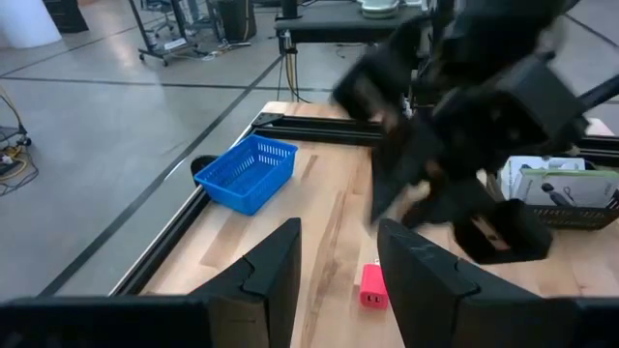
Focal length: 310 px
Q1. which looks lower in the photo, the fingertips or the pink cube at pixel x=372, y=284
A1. the pink cube at pixel x=372, y=284

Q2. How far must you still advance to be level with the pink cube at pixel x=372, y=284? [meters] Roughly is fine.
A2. 0.20 m

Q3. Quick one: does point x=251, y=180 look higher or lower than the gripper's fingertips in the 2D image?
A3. higher

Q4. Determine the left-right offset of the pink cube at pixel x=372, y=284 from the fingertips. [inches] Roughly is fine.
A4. 2 in to the right

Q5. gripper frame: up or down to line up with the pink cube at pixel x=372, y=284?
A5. down

